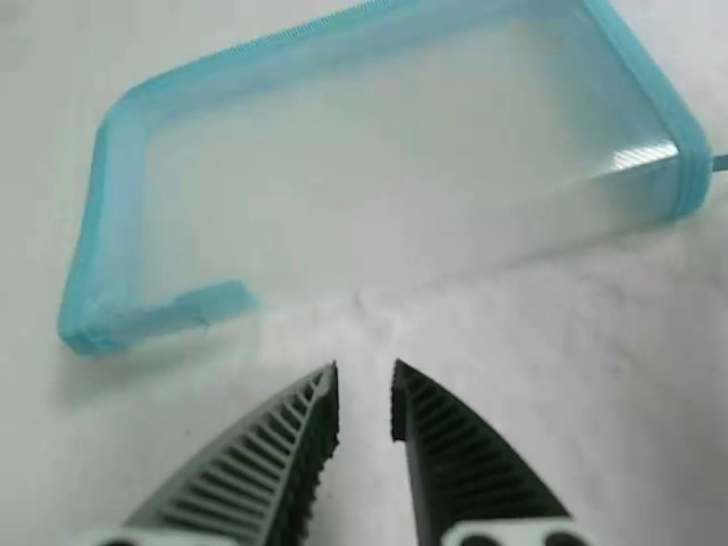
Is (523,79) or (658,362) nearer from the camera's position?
(658,362)

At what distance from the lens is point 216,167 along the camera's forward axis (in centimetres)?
20.9

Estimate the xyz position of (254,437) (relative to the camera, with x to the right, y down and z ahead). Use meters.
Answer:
(-0.022, 0.032, 0.102)

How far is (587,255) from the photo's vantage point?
0.16 m

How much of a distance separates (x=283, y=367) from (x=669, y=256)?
0.13 meters

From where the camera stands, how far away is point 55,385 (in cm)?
18.6

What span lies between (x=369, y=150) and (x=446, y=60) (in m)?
0.05

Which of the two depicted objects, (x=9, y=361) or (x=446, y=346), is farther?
(x=9, y=361)

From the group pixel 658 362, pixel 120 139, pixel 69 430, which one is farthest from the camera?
pixel 120 139

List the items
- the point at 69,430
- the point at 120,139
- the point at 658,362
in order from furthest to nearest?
the point at 120,139
the point at 69,430
the point at 658,362

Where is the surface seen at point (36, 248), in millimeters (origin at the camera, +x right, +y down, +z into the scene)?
(-135, -11, 214)

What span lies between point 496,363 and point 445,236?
4.7 centimetres

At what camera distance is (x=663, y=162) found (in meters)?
0.17

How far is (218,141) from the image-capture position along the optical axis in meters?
0.21

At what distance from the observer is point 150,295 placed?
192 mm

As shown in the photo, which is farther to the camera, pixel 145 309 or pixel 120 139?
pixel 120 139

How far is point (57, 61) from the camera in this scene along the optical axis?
0.26 metres

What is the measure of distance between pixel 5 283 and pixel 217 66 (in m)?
0.13

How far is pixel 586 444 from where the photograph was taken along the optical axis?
14.2 centimetres

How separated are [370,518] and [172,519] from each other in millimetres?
78

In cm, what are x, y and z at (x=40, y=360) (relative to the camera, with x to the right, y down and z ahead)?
(-12.0, 3.1, 19.2)

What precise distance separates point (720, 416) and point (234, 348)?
146 mm

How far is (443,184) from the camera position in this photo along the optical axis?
0.602 feet
